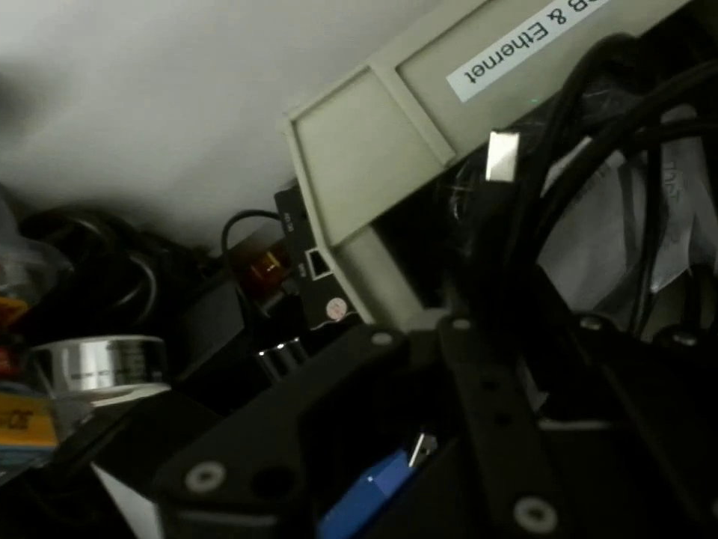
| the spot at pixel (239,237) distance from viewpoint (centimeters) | 32 |
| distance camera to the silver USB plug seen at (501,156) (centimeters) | 15 |
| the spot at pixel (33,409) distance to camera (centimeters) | 18 |
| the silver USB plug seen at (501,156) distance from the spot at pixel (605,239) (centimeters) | 20 |
